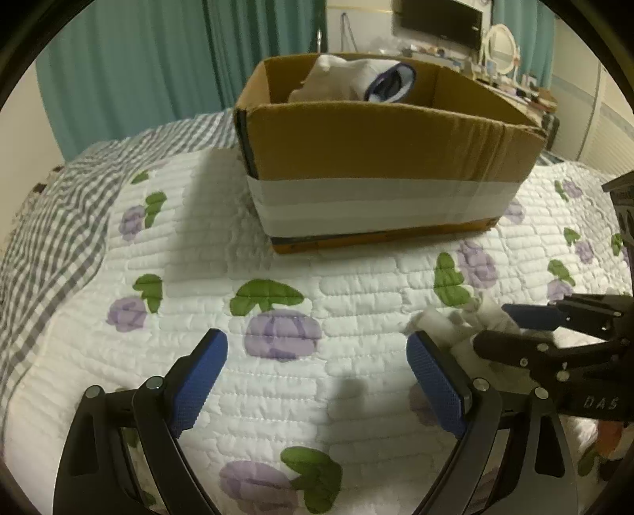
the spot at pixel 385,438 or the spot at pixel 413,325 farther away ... the spot at pixel 413,325
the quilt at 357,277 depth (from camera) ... 0.172 metres
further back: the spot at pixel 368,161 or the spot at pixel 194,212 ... the spot at pixel 194,212
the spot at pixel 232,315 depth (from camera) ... 0.159 metres
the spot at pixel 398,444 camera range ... 0.104 metres
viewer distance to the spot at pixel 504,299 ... 0.155 metres
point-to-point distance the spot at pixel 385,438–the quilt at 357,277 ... 0.109 metres
